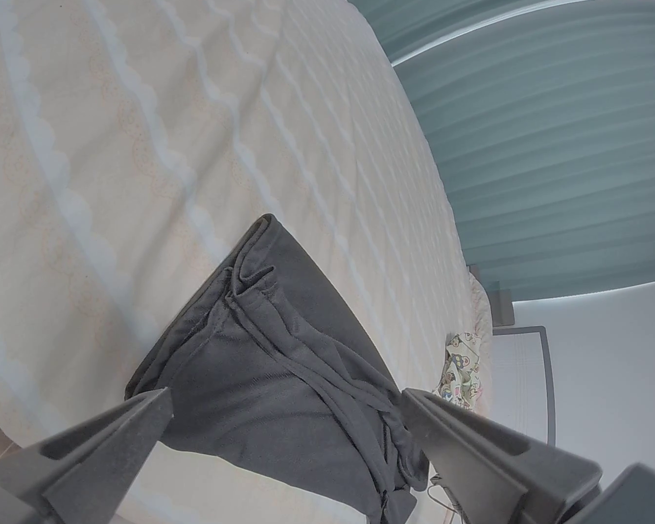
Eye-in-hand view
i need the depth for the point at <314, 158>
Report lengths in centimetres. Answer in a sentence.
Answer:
The range from the camera to the point at <314, 158> is 31 centimetres.
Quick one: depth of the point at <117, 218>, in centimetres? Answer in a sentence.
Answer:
The point at <117, 218> appears at a camera distance of 12 centimetres.
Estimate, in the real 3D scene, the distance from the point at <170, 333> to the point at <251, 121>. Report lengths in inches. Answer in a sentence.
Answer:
Measured in 3D, the distance from the point at <170, 333> to the point at <251, 121> is 8 inches.
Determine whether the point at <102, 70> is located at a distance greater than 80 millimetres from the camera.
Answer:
Yes.
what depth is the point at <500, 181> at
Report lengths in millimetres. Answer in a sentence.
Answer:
The range from the camera to the point at <500, 181> is 1456 millimetres.
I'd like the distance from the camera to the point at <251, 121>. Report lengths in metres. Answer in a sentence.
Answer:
Along the camera's viewing axis, the point at <251, 121> is 0.22 metres out.
